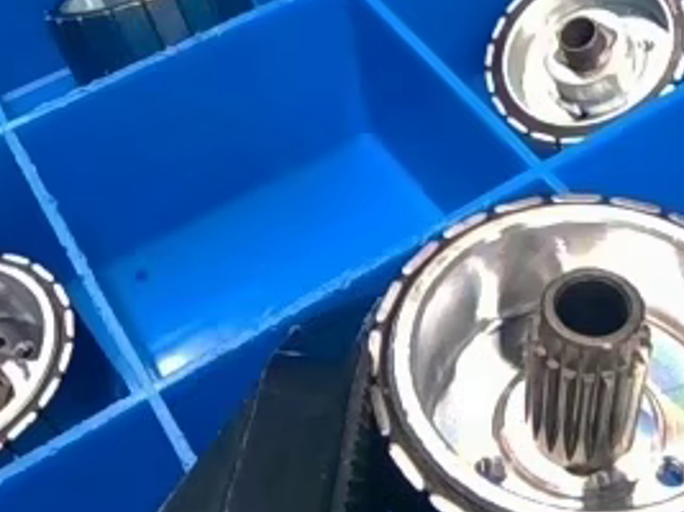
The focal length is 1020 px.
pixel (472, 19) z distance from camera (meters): 0.18
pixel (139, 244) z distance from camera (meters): 0.17
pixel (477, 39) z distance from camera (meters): 0.18
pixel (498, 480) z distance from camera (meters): 0.08
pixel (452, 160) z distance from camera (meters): 0.16
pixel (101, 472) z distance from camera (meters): 0.12
